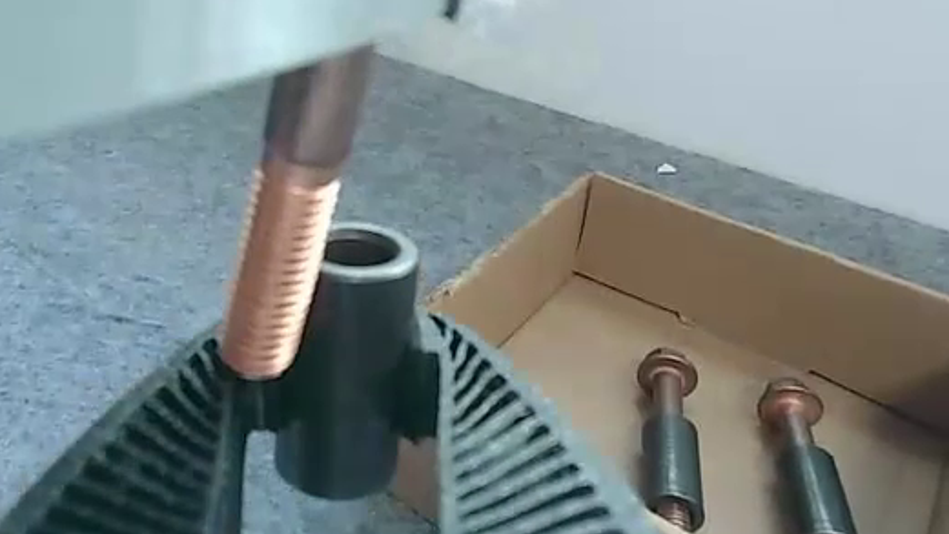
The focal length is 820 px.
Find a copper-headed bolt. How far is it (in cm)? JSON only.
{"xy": [665, 374], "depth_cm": 29.9}
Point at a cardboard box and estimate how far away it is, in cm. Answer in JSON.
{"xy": [620, 272], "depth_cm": 35.6}
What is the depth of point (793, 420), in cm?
28.4
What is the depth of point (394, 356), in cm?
11.4
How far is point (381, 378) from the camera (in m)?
0.114
